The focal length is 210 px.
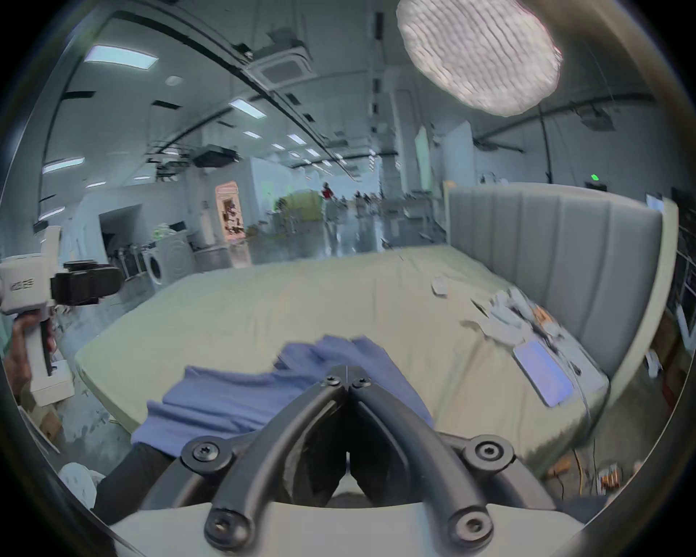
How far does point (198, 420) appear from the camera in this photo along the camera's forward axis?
0.258 m

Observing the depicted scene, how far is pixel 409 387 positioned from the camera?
32.2cm

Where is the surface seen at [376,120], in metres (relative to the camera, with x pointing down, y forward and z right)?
(-5.504, 5.735, 0.989)

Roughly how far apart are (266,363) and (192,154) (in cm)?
792.8

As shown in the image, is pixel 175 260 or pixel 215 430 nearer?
pixel 215 430

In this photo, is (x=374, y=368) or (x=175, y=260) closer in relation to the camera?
(x=374, y=368)

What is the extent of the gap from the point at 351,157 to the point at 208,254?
5.750 meters

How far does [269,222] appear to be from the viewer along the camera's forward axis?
6.389 metres

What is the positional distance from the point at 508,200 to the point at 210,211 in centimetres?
864.8

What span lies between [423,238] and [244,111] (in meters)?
4.933

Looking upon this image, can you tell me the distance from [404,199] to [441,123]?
4.644 meters

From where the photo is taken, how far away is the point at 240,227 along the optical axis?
6691mm

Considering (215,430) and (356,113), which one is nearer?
(215,430)

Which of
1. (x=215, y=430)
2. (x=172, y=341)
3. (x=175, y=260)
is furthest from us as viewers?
(x=175, y=260)

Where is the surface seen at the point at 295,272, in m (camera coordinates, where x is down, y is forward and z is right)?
(-0.034, 1.024, -0.266)

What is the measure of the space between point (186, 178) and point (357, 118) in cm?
660.1

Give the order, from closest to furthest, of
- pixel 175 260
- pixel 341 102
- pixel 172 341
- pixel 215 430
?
pixel 215 430 → pixel 172 341 → pixel 175 260 → pixel 341 102

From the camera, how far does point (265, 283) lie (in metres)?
0.927

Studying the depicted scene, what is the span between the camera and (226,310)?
0.697 m

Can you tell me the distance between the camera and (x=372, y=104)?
527.7 cm

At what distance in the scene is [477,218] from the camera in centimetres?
77.5

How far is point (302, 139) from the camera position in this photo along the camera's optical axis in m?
6.293

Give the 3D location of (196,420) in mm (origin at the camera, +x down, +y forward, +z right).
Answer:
(267, 256, -287)
